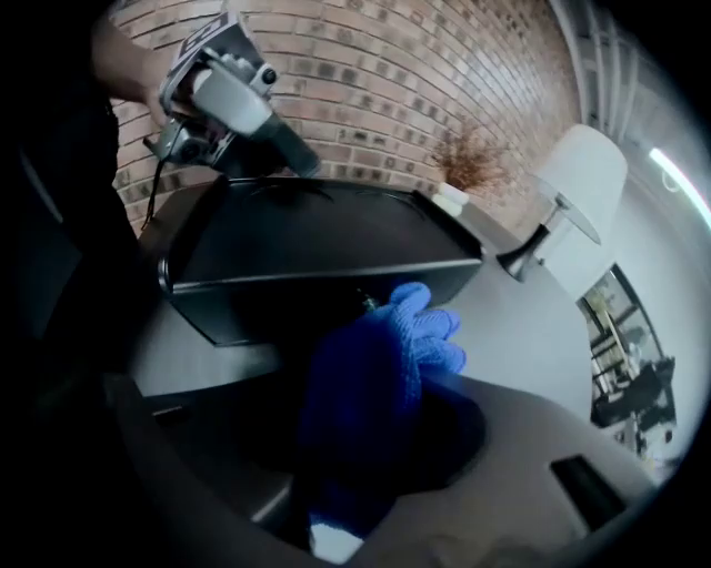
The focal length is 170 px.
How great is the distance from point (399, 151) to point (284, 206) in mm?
632

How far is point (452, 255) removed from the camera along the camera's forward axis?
0.439 ft

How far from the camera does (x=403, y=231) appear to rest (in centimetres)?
14.0

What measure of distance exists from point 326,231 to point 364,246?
3.0 centimetres

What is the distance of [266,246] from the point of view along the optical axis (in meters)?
0.093

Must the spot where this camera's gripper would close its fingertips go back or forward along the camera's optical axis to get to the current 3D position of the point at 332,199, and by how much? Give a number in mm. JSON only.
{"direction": "forward", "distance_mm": 45}

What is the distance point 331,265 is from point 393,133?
65.4 cm

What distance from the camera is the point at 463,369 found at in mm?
144

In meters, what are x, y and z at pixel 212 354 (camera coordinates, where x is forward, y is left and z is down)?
(0.106, 0.118, 0.060)

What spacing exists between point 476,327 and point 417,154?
69.2 cm

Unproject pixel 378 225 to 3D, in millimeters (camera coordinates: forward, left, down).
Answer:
(136, -18, -46)

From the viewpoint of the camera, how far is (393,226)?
0.141 meters

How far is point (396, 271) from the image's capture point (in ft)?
0.374

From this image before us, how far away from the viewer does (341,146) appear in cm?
46.0

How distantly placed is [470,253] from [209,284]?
0.204 meters

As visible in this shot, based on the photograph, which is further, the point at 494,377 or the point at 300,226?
the point at 494,377

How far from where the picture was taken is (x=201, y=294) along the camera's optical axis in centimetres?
6.9

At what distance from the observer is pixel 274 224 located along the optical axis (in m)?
0.108

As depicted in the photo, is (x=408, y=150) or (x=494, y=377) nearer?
(x=494, y=377)

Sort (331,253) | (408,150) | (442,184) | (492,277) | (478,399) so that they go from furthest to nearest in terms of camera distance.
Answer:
(408,150) > (442,184) > (492,277) > (331,253) > (478,399)

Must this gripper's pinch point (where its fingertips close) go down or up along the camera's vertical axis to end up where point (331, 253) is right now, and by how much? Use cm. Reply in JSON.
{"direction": "up", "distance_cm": 7.0}

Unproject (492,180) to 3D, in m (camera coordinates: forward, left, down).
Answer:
(0.317, -0.345, -0.256)

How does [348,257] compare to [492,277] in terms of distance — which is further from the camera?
[492,277]

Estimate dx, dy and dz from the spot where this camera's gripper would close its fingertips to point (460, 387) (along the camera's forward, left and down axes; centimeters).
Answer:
(-4.1, -5.7, -0.1)

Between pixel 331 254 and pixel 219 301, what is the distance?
70 mm

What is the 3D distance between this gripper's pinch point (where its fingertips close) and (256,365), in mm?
75

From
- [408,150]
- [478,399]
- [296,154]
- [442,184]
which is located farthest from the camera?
[408,150]
